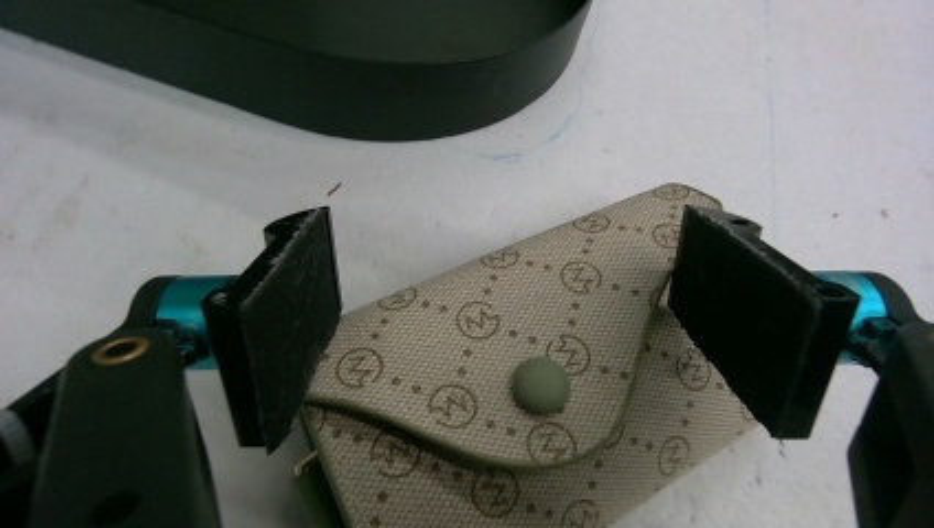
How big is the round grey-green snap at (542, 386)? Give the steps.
Physical size ≈ 1.0 cm
Opposite edges: (512, 386), (569, 386)
Apparent size = 569 - 512 = 57 px
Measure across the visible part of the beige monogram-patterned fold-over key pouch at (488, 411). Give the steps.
Physical size ≈ 7.4 cm
Opposite edges: (326, 476), (683, 335)
Apparent size = √((683 - 326)² + (476 - 335)²) = 384 px
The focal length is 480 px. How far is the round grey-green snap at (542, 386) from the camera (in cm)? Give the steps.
Depth = focal length · physical size / apparent size = 480 · 1.0 / 57 = 8.4 cm
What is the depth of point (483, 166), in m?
0.145
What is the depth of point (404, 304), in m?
0.094
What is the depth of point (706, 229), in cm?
8.2
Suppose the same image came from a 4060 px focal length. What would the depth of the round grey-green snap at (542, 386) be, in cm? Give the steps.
Depth = focal length · physical size / apparent size = 4060 · 1.0 / 57 = 71.2 cm
